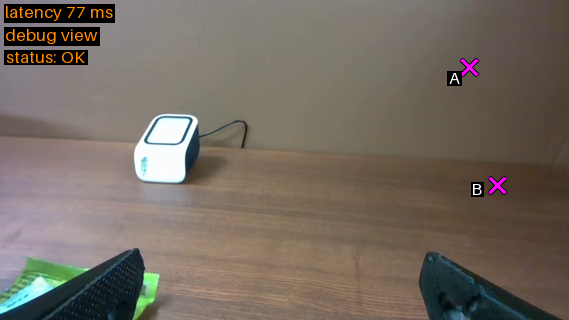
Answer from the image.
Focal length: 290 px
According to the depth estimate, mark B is 20 inches from the camera.
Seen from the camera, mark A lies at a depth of 21 inches.
